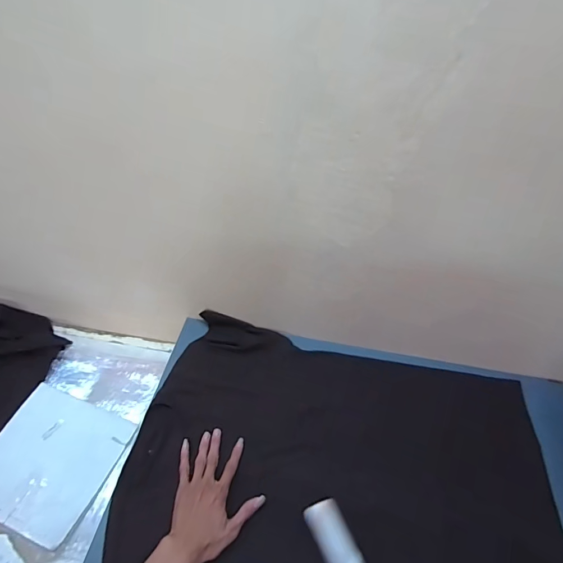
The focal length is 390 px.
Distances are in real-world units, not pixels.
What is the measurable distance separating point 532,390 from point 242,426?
59.9 cm

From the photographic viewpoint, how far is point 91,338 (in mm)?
1012

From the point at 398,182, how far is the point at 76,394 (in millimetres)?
831

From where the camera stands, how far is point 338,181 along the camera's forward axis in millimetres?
550

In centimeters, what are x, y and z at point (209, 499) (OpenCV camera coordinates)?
(-11.4, 34.5, 61.2)

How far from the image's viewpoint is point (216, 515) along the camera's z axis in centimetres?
60.0

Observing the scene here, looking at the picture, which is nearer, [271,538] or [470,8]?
[470,8]

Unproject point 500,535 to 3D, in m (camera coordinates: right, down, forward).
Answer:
(0.363, 0.420, 0.646)

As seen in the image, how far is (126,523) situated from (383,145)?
682 millimetres

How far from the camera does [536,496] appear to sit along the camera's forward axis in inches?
25.68

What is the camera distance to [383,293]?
776 millimetres

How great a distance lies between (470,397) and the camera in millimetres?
746

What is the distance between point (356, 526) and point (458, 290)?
49.9 centimetres

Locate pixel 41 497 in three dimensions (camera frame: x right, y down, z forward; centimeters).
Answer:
(-46.7, 42.2, 75.3)

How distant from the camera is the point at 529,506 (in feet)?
2.128

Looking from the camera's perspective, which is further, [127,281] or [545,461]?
[127,281]

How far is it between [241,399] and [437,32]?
0.690 meters

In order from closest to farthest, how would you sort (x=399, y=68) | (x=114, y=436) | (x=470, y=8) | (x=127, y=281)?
(x=470, y=8)
(x=399, y=68)
(x=114, y=436)
(x=127, y=281)

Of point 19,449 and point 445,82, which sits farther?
point 19,449

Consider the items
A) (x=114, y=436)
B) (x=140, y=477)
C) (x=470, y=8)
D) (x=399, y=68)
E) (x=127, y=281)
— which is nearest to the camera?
(x=470, y=8)

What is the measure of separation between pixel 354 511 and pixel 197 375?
1.335 feet

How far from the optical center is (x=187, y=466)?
0.664 metres

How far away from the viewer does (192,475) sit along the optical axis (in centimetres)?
65.3
